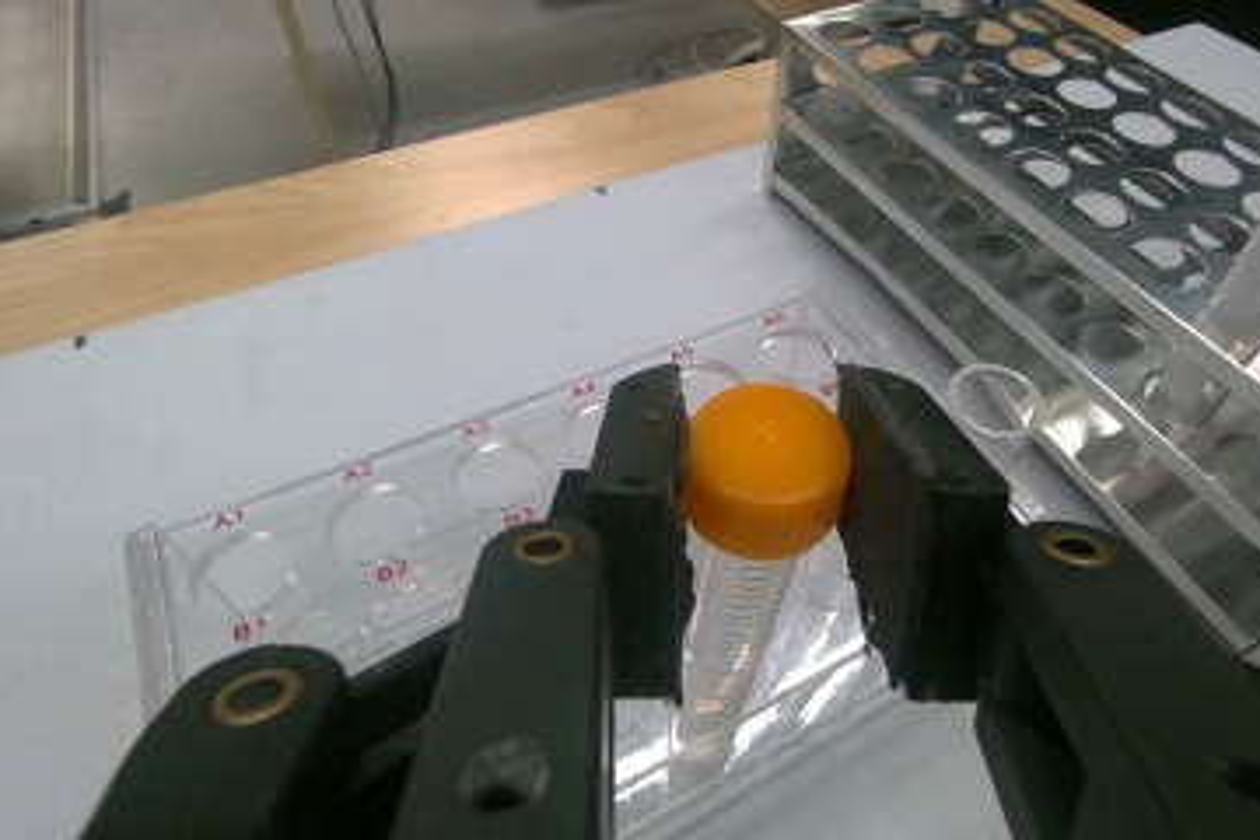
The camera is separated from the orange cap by 8.3 cm.
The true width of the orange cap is 1.8 cm.
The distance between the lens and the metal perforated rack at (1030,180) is 21.7 cm.
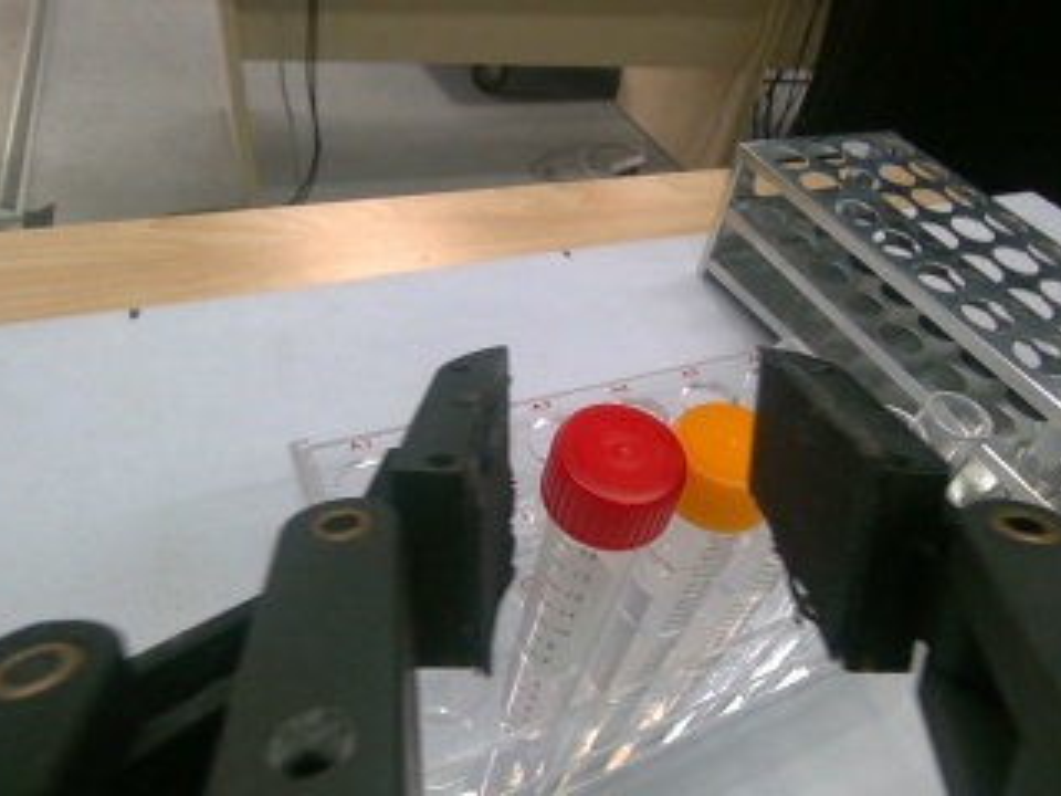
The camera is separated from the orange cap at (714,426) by 12.2 cm.
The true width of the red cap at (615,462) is 1.9 cm.
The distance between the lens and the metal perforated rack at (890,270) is 27.2 cm.
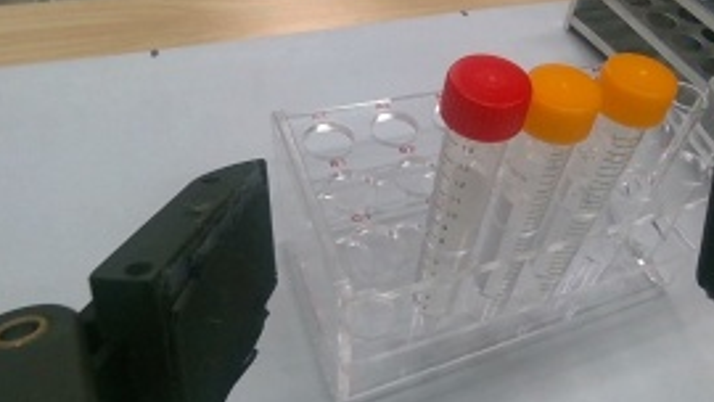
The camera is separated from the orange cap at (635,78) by 15.2 cm.
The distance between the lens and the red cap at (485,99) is 12.9 cm.
